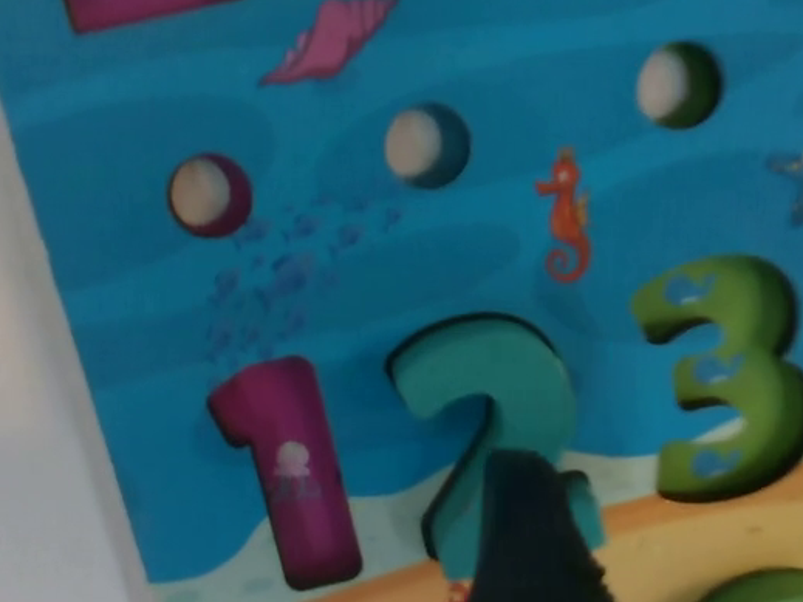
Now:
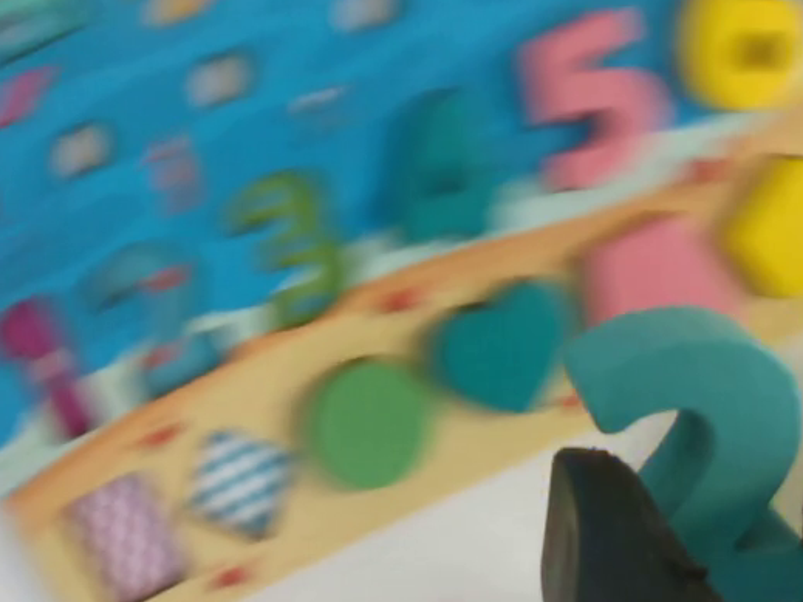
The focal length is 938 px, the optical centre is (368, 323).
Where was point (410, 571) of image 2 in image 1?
out of view
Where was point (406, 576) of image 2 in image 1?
out of view
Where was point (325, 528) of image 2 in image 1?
out of view
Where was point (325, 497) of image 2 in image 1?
out of view
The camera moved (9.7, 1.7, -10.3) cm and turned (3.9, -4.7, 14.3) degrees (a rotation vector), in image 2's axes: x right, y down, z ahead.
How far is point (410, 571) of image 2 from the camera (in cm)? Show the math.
In image 1: out of view, so can't triangulate
Depth ≈ 25.5 cm
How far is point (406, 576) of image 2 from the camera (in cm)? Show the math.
In image 1: out of view, so can't triangulate
Depth ≈ 25.5 cm
